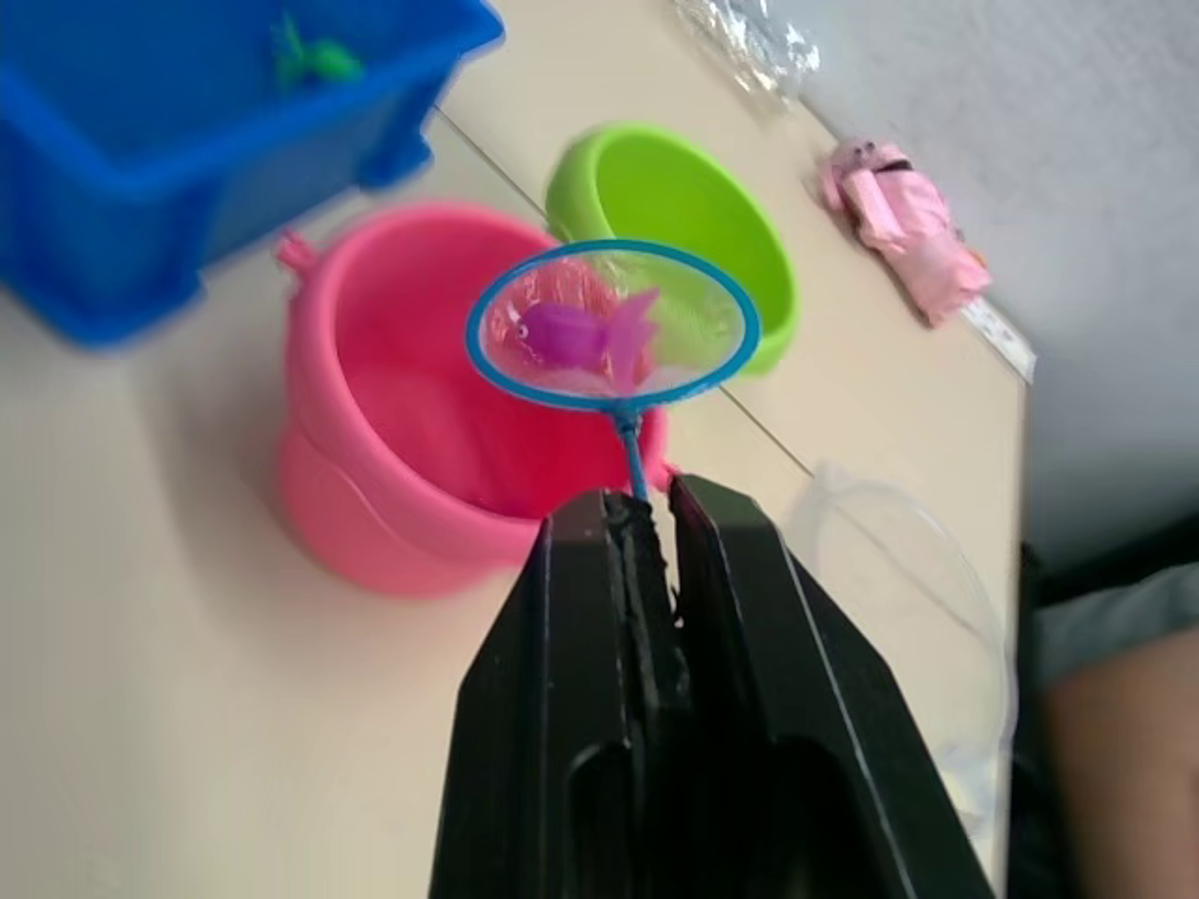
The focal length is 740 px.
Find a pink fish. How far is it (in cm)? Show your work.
Location: (564, 336)
Edges: (531, 353), (650, 338)
Apparent size = √((650 - 531)² + (353 - 338)²) = 120 px
True size ≈ 3.1 cm
Distance from the camera = focal length · true size / apparent size = 740 · 3.1 / 120 = 19.1 cm
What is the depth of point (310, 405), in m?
0.20
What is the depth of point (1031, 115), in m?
0.65
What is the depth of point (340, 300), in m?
0.22
